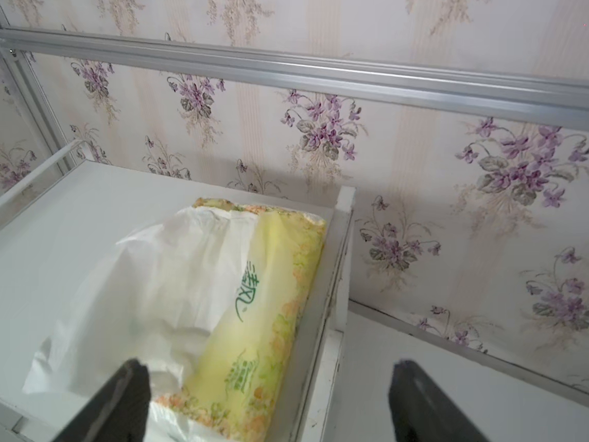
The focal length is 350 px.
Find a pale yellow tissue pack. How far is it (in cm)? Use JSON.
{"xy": [226, 398], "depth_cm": 14.7}
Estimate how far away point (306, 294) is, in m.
0.184
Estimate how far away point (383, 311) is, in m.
0.610
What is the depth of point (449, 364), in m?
0.515
